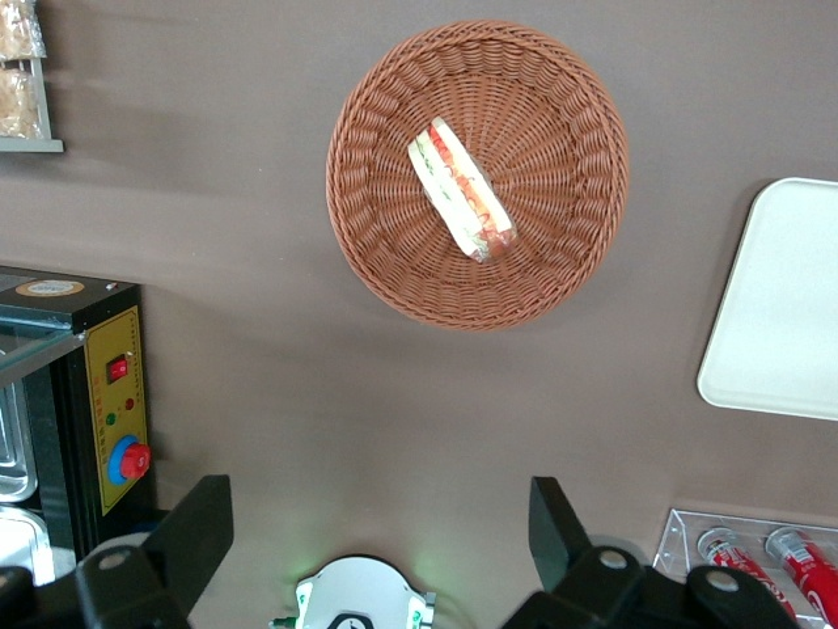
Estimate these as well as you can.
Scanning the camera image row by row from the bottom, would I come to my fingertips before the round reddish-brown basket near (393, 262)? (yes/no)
yes

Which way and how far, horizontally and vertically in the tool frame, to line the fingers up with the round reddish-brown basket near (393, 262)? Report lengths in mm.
17 mm to the left; 50 mm up

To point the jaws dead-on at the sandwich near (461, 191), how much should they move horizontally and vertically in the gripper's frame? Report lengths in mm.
49 mm to the right; 118 mm up

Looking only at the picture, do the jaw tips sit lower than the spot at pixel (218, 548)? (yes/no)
no

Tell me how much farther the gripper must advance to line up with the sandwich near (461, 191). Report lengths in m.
around 0.319 m

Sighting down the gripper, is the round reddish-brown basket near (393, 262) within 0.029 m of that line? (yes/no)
no

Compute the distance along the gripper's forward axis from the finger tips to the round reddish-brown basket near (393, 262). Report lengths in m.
around 0.409 m

